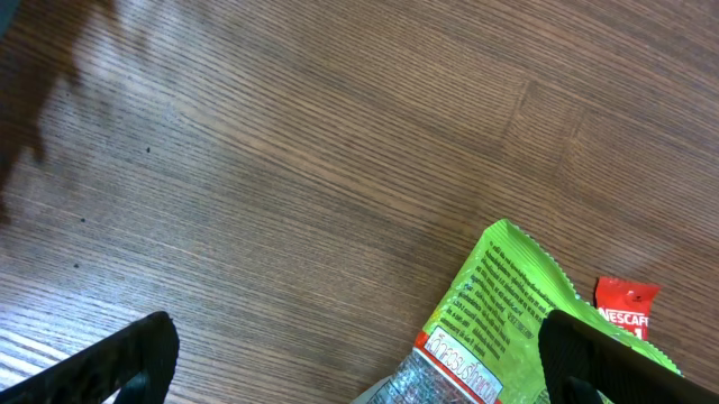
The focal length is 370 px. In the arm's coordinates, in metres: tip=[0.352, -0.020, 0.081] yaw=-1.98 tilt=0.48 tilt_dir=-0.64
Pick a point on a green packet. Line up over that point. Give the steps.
Green packet: pixel (478, 343)
Spot straight below the gripper: (336, 270)
Gap right in the image: about 0.063 m
Gap up in the image: about -0.030 m
Image right, in the arm's axes = (cos(yaw), sin(yaw)) = (cos(-1.98), sin(-1.98)) = (-0.398, -0.917)
Image up, in the arm's axes = (-sin(yaw), cos(yaw)) = (0.917, -0.398)
Move = gap right * image right + gap up * image up = 0.063 * (-0.398, -0.917) + (-0.030) * (0.917, -0.398) = (-0.053, -0.046) m
Goal = tip + move = (0.352, -0.020) + (-0.053, -0.046) = (0.299, -0.066) m
Length of the move = sqrt((-0.053)^2 + (-0.046)^2) = 0.070 m
Lined up to begin with (within 0.02 m)? 0.070 >= 0.02, so no
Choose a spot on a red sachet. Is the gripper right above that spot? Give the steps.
Red sachet: pixel (625, 296)
Spot straight below the gripper: (336, 270)
Gap right in the image: about 0.160 m
Gap up in the image: about -0.015 m
Image right, in the arm's axes = (cos(yaw), sin(yaw)) = (cos(-1.98), sin(-1.98)) = (-0.398, -0.917)
Image up, in the arm's axes = (-sin(yaw), cos(yaw)) = (0.917, -0.398)
Move = gap right * image right + gap up * image up = 0.160 * (-0.398, -0.917) + (-0.015) * (0.917, -0.398) = (-0.077, -0.141) m
Goal = tip + move = (0.352, -0.020) + (-0.077, -0.141) = (0.275, -0.161) m
Length of the move = sqrt((-0.077)^2 + (-0.141)^2) = 0.161 m
Lined up (within 0.02 m)? 0.161 >= 0.02, so no
